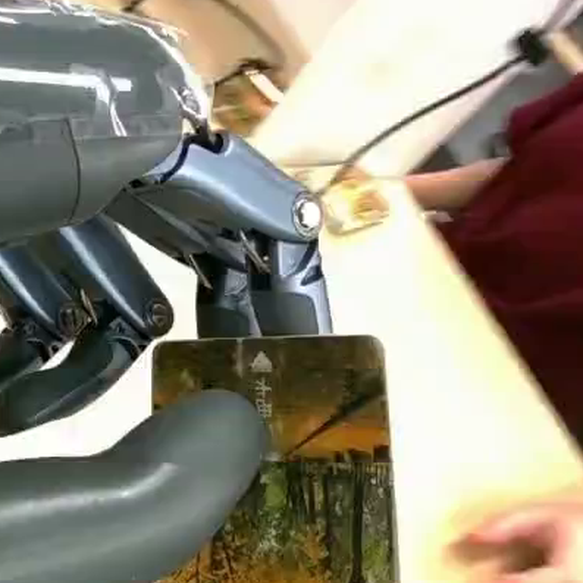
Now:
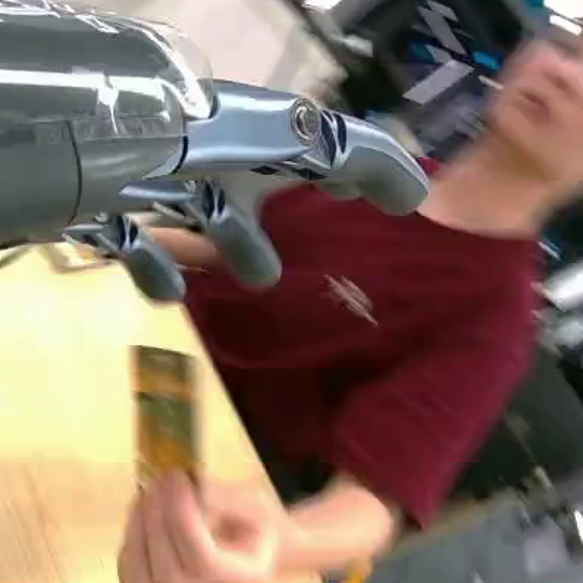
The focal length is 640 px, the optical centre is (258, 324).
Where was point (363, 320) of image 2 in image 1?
out of view
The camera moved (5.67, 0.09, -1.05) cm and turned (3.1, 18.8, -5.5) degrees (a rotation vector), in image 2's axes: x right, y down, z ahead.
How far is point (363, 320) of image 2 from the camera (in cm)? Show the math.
In image 1: out of view, so can't triangulate
Depth by eye ≈ 62.5 cm
